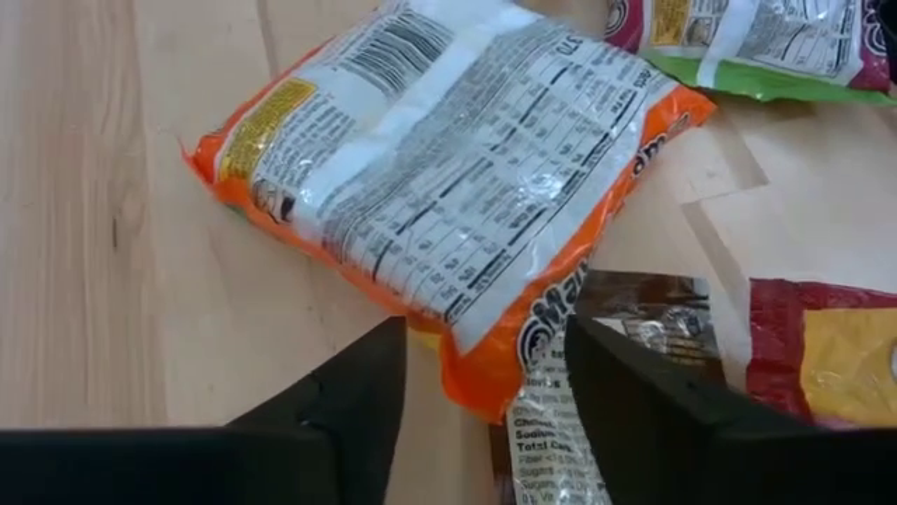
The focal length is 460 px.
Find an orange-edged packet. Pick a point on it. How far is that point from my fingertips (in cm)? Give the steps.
Where the fingertips would meet: at (493, 336), depth ~ 11.0 cm
Orange-edged packet: at (437, 156), depth ~ 12.2 cm
Ahead = object depth - fingertip depth = 12.2 - 11.0 = 1.2 cm
Right of the fingertips ~ -1.4 cm
Down from the fingertips ~ -4.6 cm
Straight-line distance = sqrt(ahead**2 + right**2 + down**2) = sqrt(1.2**2 + (-1.4)**2 + (-4.6)**2) = 5.0 cm
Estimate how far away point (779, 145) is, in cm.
18.7
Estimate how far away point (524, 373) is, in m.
0.105
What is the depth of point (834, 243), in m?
0.171
